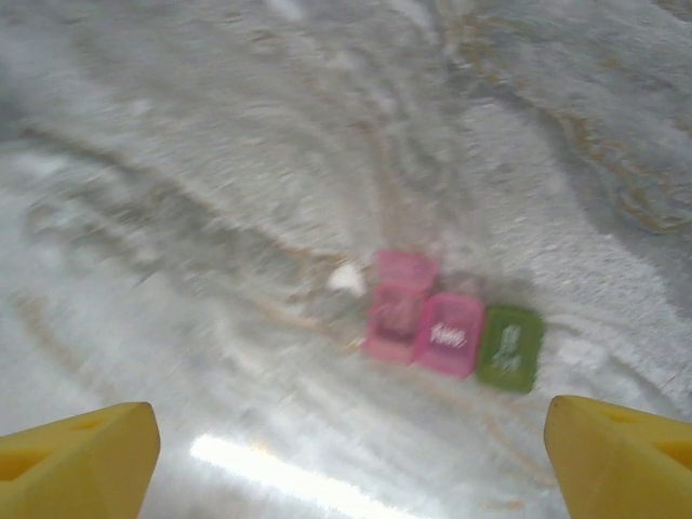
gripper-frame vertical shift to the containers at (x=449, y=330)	0.052 m down
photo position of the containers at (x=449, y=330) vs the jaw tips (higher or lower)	higher
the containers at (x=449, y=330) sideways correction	0.051 m to the right
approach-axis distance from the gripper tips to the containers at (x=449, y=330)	0.109 m
